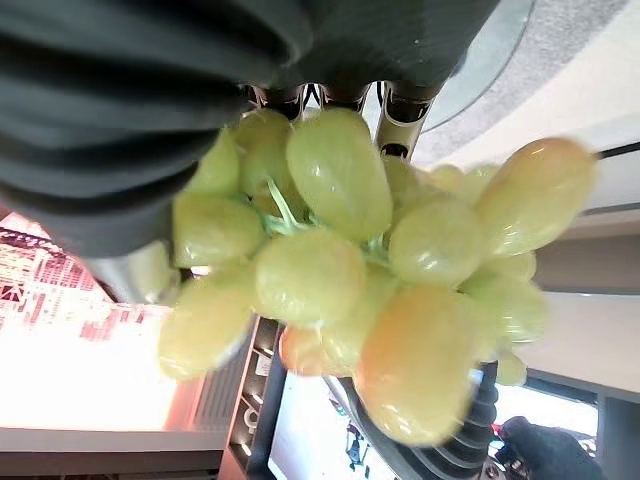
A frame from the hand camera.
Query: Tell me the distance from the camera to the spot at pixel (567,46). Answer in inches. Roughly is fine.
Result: 31 inches.
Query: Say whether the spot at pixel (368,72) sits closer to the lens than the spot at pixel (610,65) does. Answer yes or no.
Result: Yes.
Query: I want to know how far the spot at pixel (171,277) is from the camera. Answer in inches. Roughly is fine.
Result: 3 inches.
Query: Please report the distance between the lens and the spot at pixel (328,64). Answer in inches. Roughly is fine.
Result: 3 inches.
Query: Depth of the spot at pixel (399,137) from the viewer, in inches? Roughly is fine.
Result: 5 inches.
